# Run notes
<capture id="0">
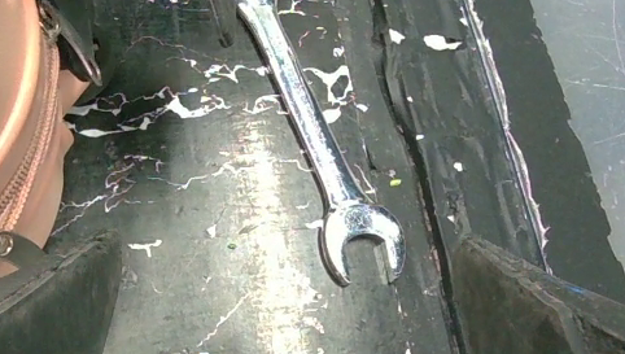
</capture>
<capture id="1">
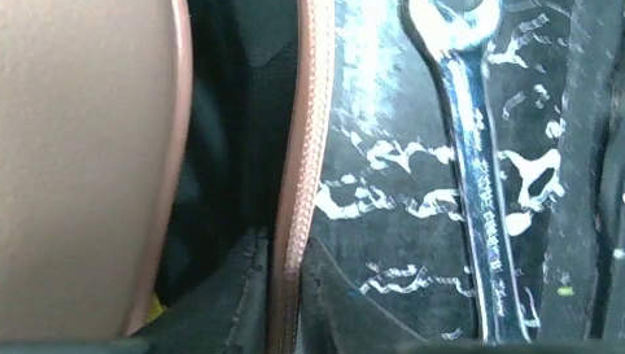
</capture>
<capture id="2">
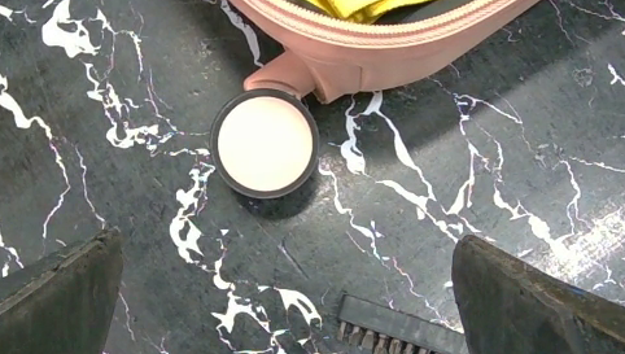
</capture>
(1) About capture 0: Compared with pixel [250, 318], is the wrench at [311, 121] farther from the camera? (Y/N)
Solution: Y
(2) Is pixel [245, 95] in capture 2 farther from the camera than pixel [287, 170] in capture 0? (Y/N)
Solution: N
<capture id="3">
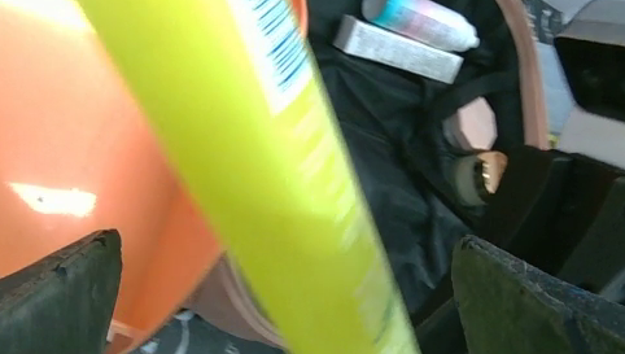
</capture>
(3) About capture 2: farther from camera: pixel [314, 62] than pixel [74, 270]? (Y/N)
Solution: Y
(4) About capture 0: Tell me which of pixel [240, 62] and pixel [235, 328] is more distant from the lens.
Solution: pixel [240, 62]
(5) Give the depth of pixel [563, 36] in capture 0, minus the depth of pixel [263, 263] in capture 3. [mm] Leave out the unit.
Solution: 280
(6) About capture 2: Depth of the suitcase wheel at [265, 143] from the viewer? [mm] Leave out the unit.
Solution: 273
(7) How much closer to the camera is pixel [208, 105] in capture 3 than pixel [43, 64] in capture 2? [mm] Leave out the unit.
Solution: 229
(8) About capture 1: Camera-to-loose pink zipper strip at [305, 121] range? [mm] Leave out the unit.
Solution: 116
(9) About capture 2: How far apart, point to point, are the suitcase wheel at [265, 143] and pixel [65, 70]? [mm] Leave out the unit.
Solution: 152
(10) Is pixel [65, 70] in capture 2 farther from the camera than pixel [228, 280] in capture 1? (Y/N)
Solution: Y
